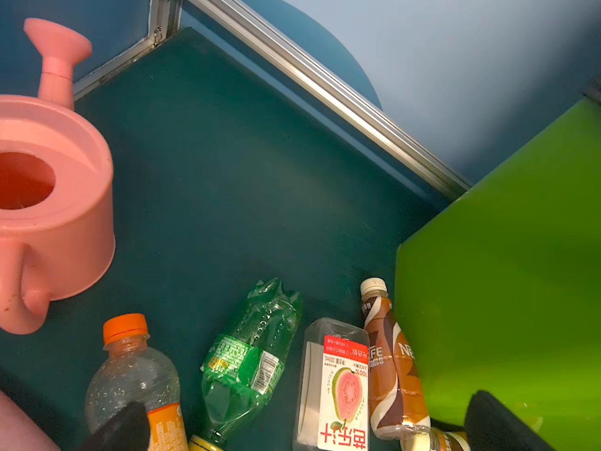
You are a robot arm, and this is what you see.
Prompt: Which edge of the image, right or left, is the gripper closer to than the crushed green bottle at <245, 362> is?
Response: Right

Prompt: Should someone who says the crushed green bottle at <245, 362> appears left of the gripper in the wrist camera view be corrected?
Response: No

